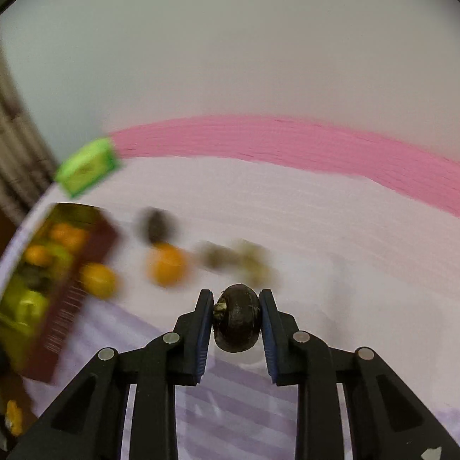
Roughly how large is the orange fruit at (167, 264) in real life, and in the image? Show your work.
True span ~ 3.7 cm
Edge pixels: (157, 284), (176, 247)
Span in pixels = sqrt((176 - 157)**2 + (284 - 247)**2) = 42 px
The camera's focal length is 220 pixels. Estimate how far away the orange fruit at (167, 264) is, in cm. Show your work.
Distance = focal length * true span / span in pixels = 220 * 3.7 / 42 = 19.4 cm
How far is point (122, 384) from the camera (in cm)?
6.0
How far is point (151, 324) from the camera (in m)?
0.180
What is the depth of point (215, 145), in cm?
34.3
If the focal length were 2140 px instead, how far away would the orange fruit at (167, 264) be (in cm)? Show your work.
Distance = focal length * true span / span in pixels = 2140 * 3.7 / 42 = 188.5 cm
